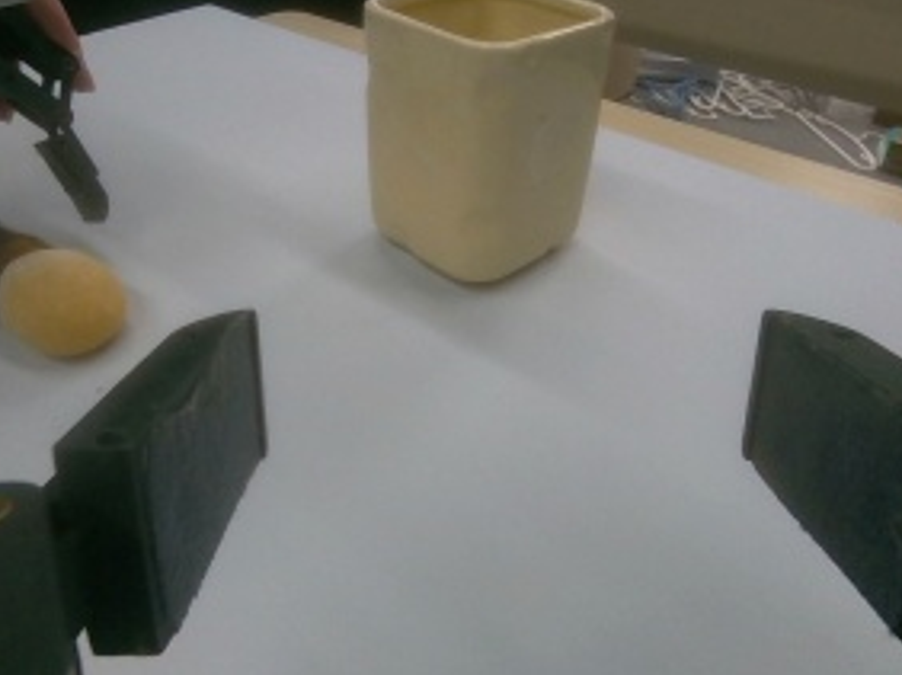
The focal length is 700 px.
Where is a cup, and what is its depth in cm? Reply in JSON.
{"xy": [484, 46], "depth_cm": 24.3}
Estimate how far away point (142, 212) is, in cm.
35.5
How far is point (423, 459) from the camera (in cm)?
23.7
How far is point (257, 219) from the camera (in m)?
0.353
